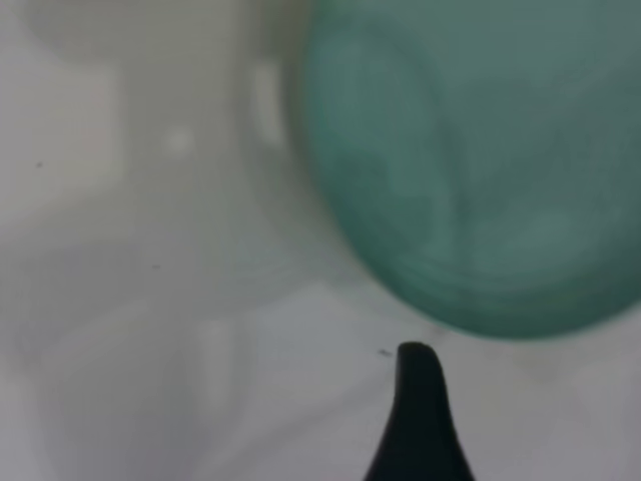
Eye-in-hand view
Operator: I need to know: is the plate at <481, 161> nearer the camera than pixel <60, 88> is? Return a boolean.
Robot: False
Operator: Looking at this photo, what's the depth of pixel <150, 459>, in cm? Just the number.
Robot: 26.9
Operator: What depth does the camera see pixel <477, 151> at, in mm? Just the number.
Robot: 266
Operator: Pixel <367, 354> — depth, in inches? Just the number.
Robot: 11.0
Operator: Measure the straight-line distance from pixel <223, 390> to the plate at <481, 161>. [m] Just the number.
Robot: 0.150
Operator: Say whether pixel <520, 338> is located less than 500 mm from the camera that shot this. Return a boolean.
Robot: True
